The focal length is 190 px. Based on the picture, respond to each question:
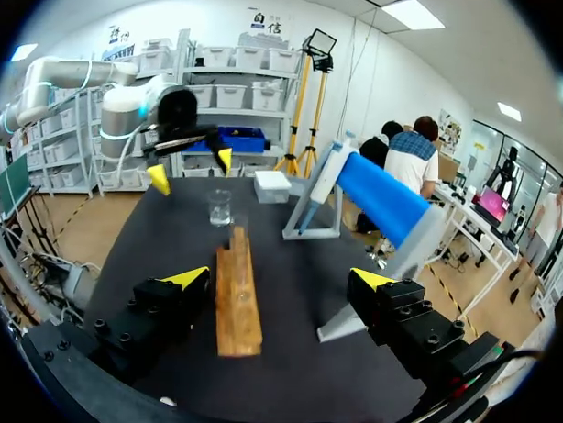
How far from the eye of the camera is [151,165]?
8.27 inches

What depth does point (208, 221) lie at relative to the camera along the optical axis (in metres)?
0.526

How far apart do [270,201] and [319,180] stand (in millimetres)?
318

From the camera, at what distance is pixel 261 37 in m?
1.569

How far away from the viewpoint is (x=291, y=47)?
1.717 metres

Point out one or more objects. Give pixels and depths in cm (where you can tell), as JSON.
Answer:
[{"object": "rack", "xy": [236, 295], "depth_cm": 26.0}, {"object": "beaker", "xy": [220, 208]}, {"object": "white box", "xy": [272, 185], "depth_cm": 62.6}]

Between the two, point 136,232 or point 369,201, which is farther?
point 136,232

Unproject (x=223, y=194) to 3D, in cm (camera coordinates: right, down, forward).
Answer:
(-16.0, -4.7, 51.5)

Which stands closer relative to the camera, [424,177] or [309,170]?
[424,177]

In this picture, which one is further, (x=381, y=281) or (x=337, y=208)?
(x=337, y=208)

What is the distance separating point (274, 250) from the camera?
0.471 metres

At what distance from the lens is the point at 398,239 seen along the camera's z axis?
8.06 inches

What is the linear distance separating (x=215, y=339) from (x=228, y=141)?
68.58 inches

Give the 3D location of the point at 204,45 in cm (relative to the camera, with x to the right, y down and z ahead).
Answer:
(-89.5, -191.2, 149.0)

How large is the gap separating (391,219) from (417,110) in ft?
12.071

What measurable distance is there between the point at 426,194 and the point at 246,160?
1932 millimetres

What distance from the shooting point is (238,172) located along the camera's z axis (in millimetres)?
2074

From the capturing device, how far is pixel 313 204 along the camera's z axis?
1.216ft
